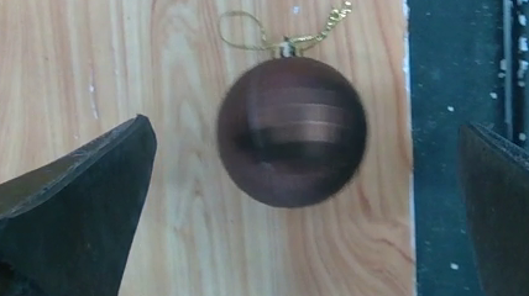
1. Looking at the picture, what's the actual width of the brown faceted ball? Tell me briefly.
For the brown faceted ball, the width is 4.8 cm.
2. i need the depth for the brown faceted ball
Tell me briefly.
Relative to the camera, the brown faceted ball sits at a depth of 16.1 cm.
